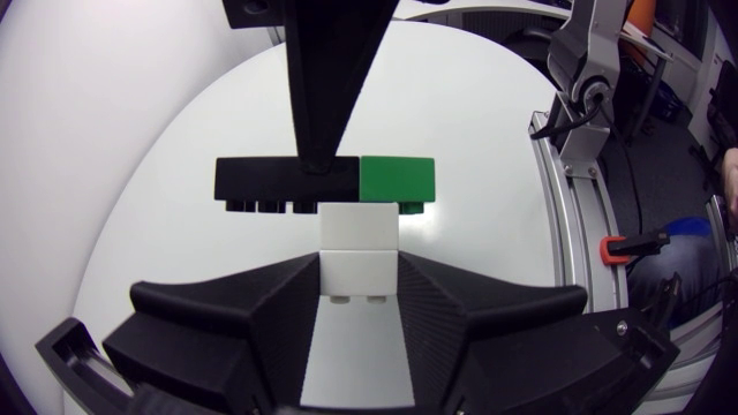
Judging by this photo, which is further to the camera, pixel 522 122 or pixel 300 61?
pixel 522 122

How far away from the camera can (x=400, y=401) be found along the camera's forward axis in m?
0.17

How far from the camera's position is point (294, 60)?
0.262ft

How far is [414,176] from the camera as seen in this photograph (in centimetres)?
10.8

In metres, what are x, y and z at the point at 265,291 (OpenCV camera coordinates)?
(-0.021, 0.024, 0.054)

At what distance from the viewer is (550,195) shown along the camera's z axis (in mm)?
241

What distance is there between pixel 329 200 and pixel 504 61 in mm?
543

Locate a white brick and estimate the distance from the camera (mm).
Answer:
(359, 235), 104 mm

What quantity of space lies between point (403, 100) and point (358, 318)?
13.23 inches

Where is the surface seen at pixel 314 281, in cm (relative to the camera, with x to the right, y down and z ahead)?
(-1.6, 3.6, 9.4)

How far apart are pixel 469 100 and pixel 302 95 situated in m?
0.38

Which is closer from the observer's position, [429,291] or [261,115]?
[429,291]

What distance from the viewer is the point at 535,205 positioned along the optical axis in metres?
0.25

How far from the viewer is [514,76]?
409 mm

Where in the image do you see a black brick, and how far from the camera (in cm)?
[286,182], 10.7 cm

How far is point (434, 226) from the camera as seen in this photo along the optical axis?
0.27 meters

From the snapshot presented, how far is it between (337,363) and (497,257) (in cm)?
18.9

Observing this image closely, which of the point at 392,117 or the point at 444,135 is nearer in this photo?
the point at 444,135

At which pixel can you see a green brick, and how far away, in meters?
[398, 178], 0.108 meters

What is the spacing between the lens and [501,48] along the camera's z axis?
1.587 feet
